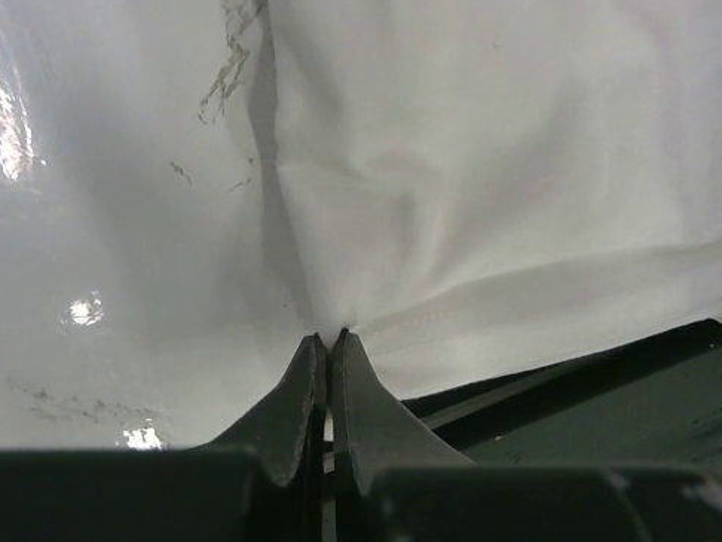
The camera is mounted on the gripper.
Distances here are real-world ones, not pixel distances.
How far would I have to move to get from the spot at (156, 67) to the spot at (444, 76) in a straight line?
2.6 inches
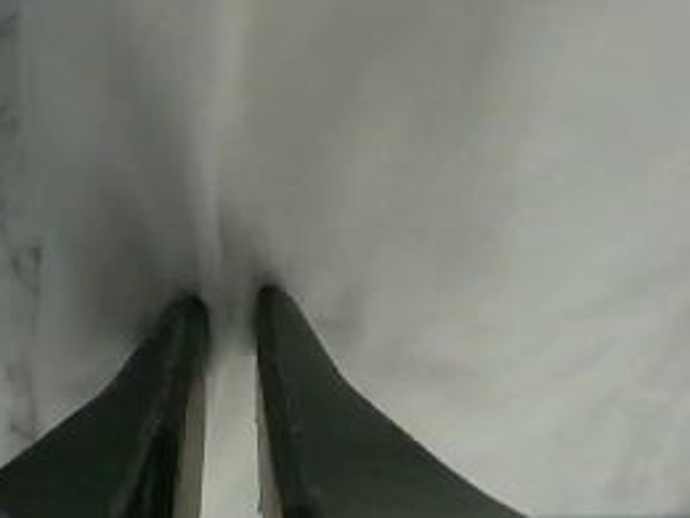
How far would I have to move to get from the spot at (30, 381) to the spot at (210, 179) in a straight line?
1.6 inches
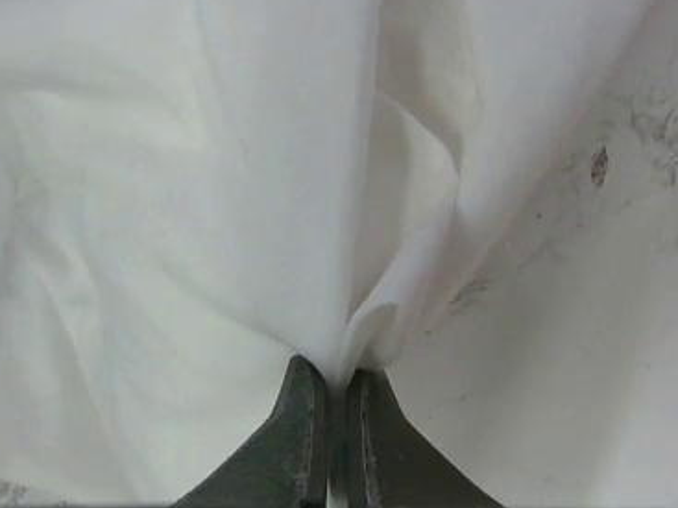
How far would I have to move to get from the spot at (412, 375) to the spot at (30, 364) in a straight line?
5.9 inches
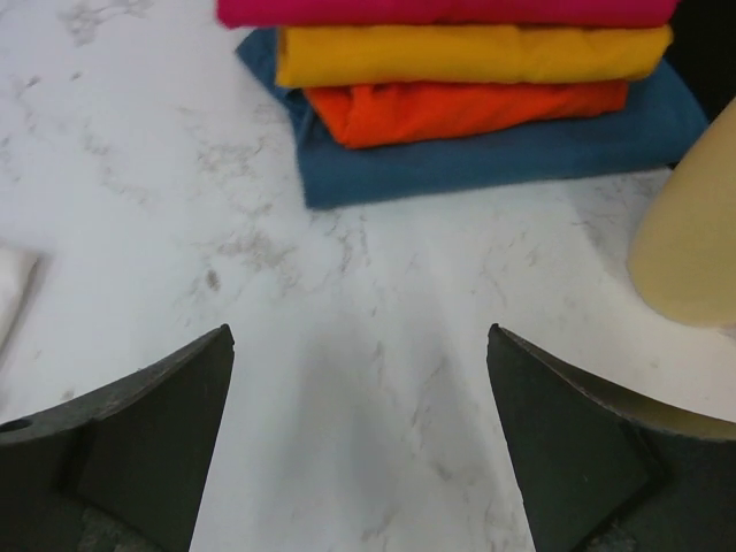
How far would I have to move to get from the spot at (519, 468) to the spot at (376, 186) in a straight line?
6.3 inches
